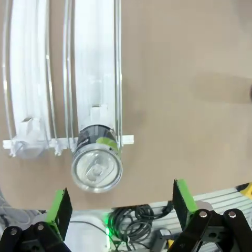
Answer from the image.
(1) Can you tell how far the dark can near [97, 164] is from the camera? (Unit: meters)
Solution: Approximately 0.195 meters.
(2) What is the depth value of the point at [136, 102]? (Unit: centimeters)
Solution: I'd estimate 33.2 centimeters.
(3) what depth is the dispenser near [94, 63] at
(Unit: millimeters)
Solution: I'd estimate 300 millimeters.
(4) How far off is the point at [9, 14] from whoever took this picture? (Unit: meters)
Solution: 0.253 meters from the camera.
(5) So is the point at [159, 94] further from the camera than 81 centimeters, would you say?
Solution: Nope.
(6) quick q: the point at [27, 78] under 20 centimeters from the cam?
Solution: Nope.
